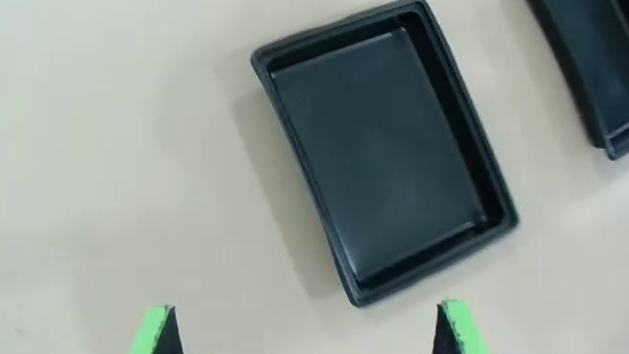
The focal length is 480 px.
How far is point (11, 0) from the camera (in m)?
0.323
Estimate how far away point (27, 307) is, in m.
0.305
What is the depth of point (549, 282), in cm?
36.5
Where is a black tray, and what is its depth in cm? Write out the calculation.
Location: (368, 93)
Endpoints: (337, 23), (438, 268)
Size in the image = sqrt((438 - 337)**2 + (268 - 23)**2) = 265 px
Actual size ~ 18.7 cm
Distance from the camera = focal length * actual size / size in the image = 480 * 18.7 / 265 = 33.9 cm
